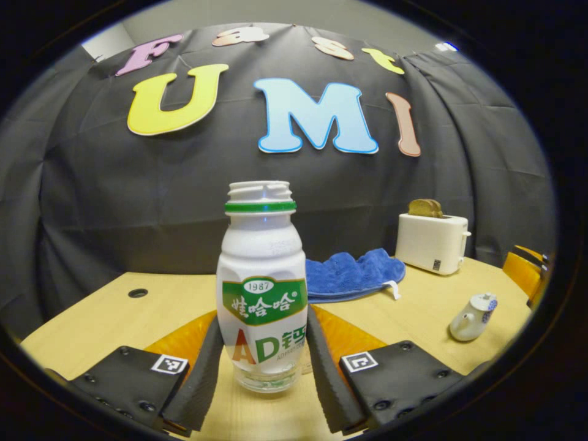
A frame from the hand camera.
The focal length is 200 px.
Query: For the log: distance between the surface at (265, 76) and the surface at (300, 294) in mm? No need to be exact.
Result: 718 mm.
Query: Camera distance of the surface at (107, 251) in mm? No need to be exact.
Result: 436 mm.
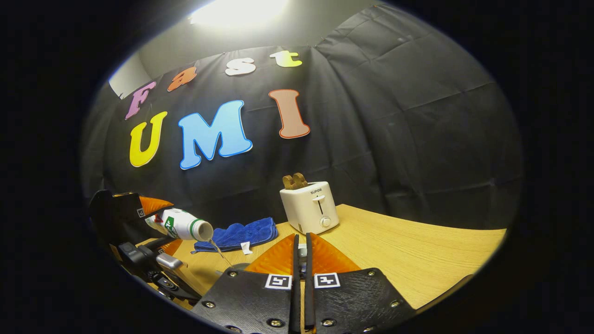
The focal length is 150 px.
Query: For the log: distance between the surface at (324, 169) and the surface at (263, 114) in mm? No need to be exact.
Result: 453 mm.
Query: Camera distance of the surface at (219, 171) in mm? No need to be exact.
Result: 599 mm.
